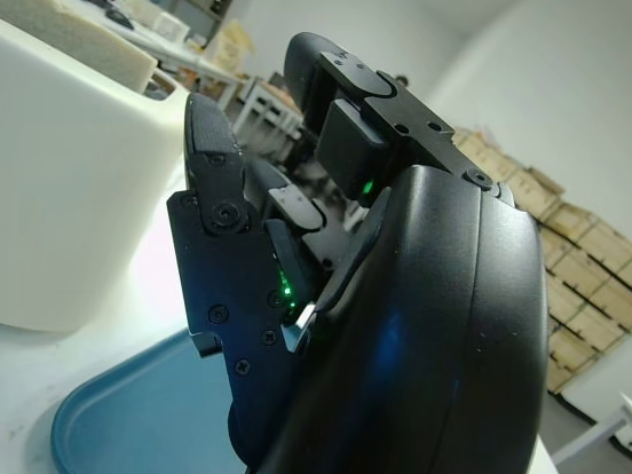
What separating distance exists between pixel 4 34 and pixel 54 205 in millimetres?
76

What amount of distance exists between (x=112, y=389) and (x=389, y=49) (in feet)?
15.759

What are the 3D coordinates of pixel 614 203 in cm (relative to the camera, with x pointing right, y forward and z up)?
(267.6, 317.7, 30.2)

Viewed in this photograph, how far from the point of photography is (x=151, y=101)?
0.171 m

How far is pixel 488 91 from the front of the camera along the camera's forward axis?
3.258 metres

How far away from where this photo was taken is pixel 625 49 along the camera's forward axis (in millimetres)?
2939

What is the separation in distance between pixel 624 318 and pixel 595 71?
210.8 centimetres

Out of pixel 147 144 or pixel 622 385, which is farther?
pixel 622 385

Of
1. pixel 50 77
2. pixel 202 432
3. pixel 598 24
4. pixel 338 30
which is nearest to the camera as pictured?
pixel 50 77

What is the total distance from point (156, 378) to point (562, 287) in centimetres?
348.3

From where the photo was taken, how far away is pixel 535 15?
3.103 metres

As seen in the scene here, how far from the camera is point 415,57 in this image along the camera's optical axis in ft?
13.752

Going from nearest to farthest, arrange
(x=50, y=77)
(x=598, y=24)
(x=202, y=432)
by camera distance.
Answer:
(x=50, y=77), (x=202, y=432), (x=598, y=24)

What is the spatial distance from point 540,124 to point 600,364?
2173mm

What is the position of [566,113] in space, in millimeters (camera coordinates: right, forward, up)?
(2209, 3142, 1087)

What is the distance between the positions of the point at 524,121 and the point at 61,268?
3.788 metres

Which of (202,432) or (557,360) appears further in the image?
(557,360)

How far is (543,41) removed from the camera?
3108 millimetres

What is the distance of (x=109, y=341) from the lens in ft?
0.750

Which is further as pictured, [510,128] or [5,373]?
[510,128]

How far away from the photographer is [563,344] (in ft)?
9.865

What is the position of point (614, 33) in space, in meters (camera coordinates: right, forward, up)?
(2.495, 2.937, 1.701)

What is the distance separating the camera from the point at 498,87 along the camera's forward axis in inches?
127.31
